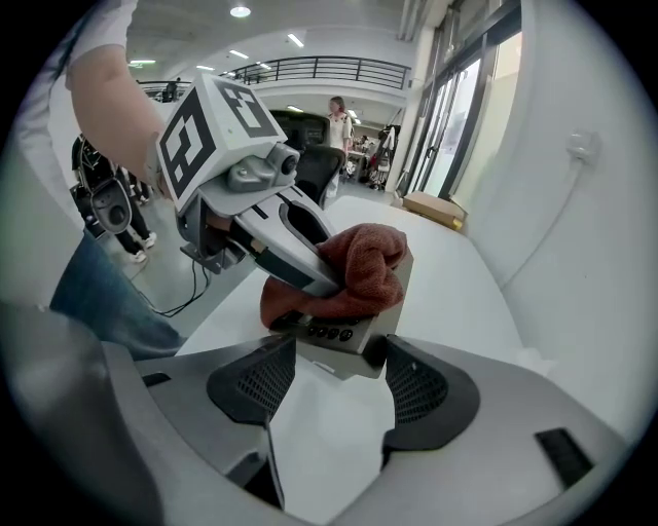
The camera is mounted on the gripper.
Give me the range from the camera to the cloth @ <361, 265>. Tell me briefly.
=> The estimated depth of the cloth @ <361, 265> from the camera is 0.113 m.
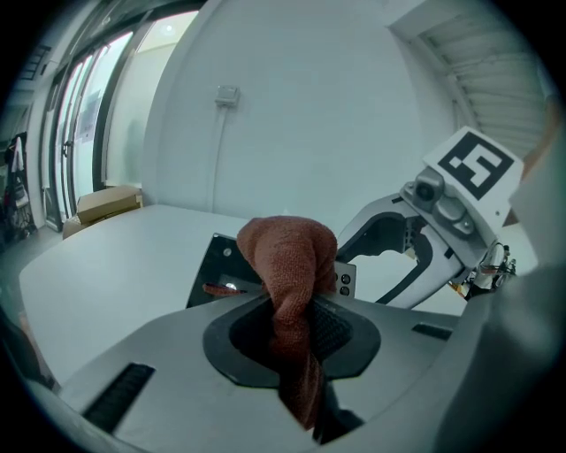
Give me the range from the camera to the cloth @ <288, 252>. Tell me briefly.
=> The estimated depth of the cloth @ <288, 252> from the camera is 0.092 m.
